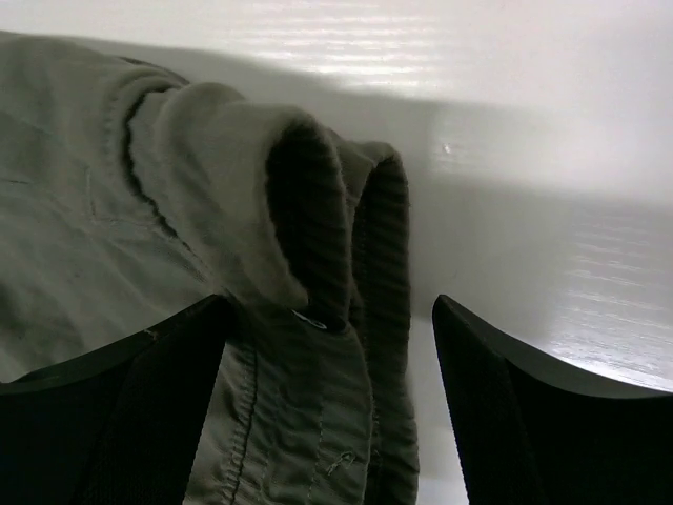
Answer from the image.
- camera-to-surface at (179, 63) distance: 16.8 centimetres
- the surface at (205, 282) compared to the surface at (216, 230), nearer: the surface at (216, 230)
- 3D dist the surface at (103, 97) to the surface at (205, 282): 7.3 centimetres
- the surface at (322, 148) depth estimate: 12.0 centimetres
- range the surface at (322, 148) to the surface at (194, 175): 3.9 centimetres
